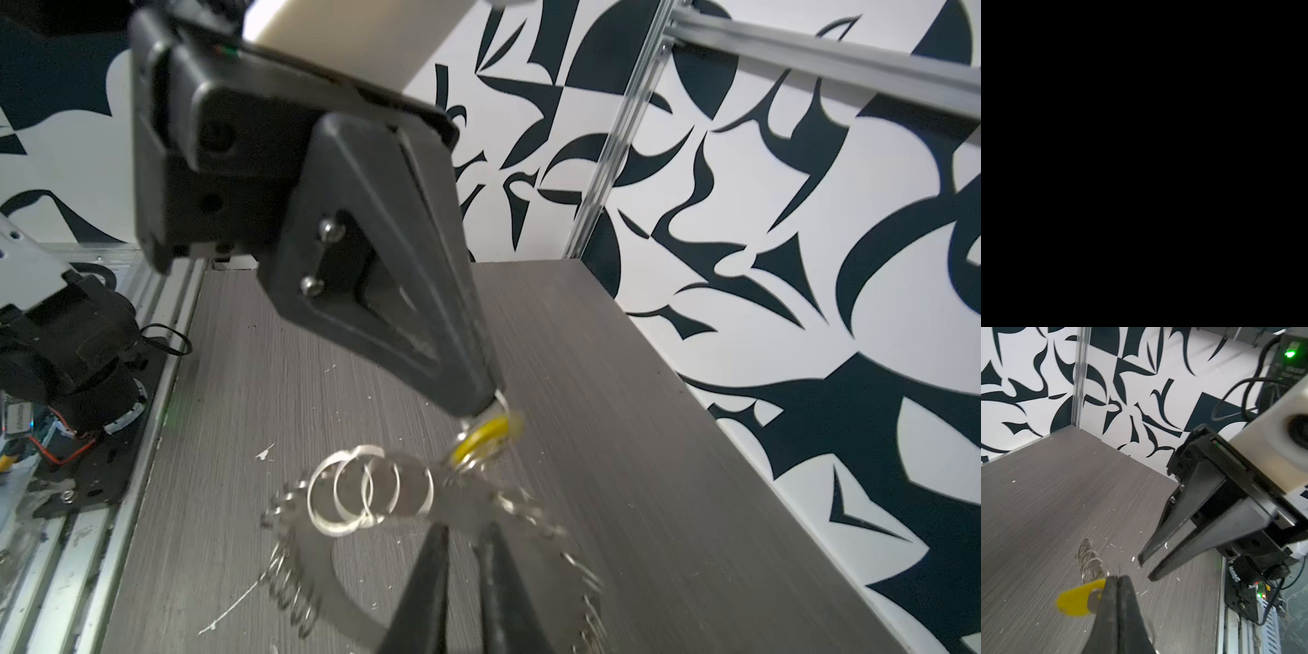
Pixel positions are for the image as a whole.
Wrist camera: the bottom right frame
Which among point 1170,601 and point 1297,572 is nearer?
point 1170,601

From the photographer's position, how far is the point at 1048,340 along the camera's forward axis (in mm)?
529

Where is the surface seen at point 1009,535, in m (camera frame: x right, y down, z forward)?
(-0.305, 0.095, 0.373)

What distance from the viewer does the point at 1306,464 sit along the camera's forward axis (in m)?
0.093

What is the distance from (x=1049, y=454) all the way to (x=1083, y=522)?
29.9cm

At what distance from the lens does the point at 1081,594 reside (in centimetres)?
11.7

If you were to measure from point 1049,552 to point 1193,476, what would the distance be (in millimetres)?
377

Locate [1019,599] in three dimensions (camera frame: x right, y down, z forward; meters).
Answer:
(-0.228, 0.187, 0.310)

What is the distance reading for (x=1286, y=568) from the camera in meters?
0.428

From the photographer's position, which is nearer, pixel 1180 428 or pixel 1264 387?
pixel 1264 387

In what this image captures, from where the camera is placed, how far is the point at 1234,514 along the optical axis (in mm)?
126

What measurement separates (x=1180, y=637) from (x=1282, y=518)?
1.133 ft

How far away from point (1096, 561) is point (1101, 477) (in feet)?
1.681

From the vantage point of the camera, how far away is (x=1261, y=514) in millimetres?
127

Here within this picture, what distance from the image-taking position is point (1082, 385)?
74.4cm

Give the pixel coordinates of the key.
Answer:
(1078,599)

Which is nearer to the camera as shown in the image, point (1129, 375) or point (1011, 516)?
point (1011, 516)

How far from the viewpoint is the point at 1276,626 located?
47.0cm
